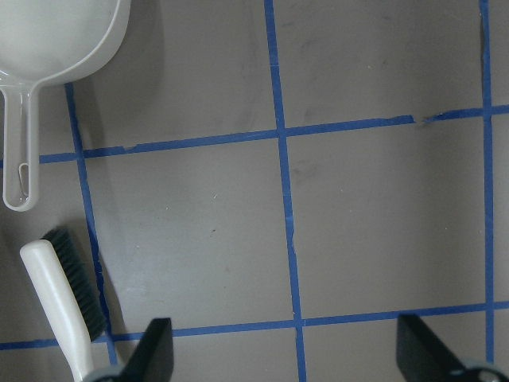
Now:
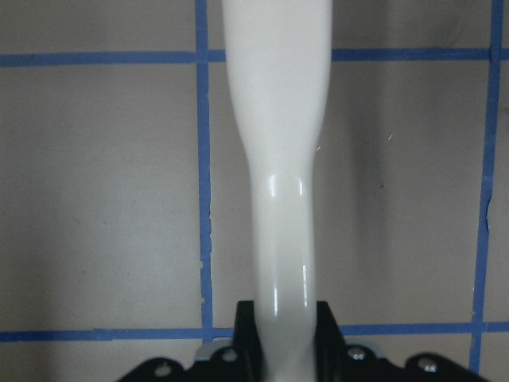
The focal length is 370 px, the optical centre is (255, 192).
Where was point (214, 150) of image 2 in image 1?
[97, 215]
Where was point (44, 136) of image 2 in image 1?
out of view
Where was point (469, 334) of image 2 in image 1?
[293, 328]
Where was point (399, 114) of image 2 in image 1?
[219, 181]
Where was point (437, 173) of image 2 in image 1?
[252, 218]
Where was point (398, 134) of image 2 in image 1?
[220, 194]
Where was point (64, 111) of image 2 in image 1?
out of view
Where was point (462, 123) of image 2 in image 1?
[265, 182]
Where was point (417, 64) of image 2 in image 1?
[226, 145]
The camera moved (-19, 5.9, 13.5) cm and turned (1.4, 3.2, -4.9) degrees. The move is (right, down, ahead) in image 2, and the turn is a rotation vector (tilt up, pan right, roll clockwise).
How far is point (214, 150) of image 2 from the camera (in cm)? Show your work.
In image 1: (97, 215)
Lens distortion: small
With the camera's turn undone = (97, 215) rotated by (-1.4, -3.2, 4.9) degrees = (70, 210)
Shift in x = 70 - 214 = -144 px
Pixels from centre = 70 - 255 = -185 px
Depth = (focal length * move right - pixels from centre * move ahead) / shift = (370 * (-19) - (-185) * 13.5) / (-144) = (-7030 - (-2497.5)) / (-144) = -4532.5 / (-144) = 31.5 cm
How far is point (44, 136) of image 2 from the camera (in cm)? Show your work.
In image 1: out of view, so can't triangulate
Depth ≈ 31.1 cm
